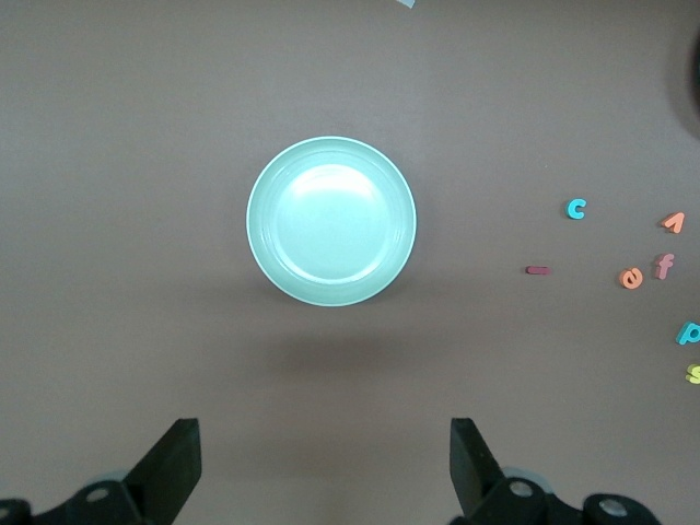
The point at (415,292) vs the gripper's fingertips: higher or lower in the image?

higher

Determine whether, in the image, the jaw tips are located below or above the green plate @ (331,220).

below

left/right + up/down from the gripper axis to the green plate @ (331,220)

16 mm left, then 88 mm up

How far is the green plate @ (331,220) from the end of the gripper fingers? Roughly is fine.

369 mm

